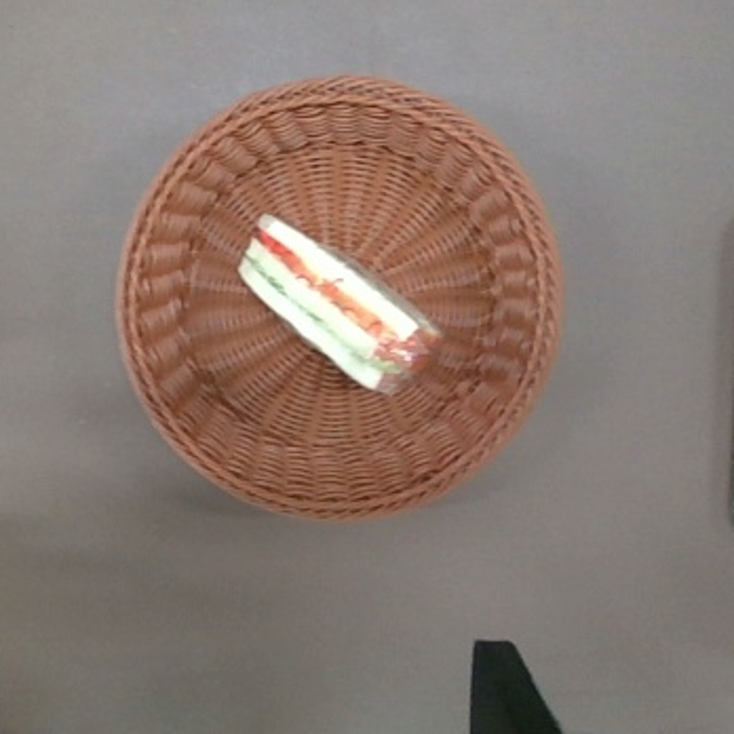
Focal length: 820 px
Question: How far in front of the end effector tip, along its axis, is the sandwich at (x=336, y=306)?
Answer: Roughly 345 mm.

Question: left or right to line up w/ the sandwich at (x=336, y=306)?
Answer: Should be right.

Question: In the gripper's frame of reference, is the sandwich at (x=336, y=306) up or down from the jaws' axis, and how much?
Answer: You'd move 47 mm up.

